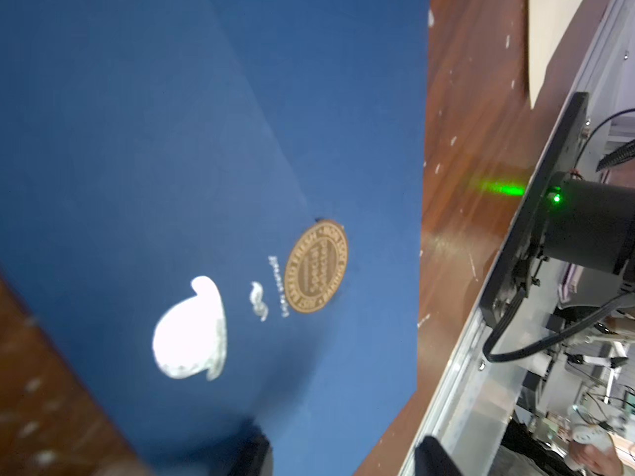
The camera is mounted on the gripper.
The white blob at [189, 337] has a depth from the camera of 0.072 meters.
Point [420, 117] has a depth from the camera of 0.111 meters.
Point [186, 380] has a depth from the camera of 0.074 meters.
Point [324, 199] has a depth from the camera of 0.088 meters.
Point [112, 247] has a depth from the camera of 0.056 meters.
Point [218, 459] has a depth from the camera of 0.087 meters.
